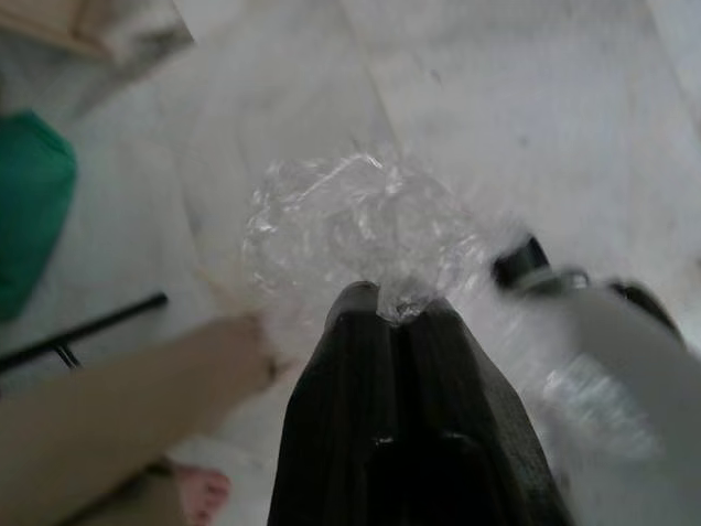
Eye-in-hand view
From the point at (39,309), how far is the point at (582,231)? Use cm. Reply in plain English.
Roughly 101.0 cm in a straight line.
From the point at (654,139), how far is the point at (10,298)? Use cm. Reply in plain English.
Roughly 113.3 cm in a straight line.
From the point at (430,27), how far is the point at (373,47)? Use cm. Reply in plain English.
Roughly 8.6 cm in a straight line.
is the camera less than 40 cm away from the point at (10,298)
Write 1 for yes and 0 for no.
0
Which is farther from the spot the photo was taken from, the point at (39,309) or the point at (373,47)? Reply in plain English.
My answer is the point at (39,309).
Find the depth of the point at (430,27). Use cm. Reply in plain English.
It's 62.0 cm away.
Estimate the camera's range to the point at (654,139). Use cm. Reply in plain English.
55.6 cm or so.
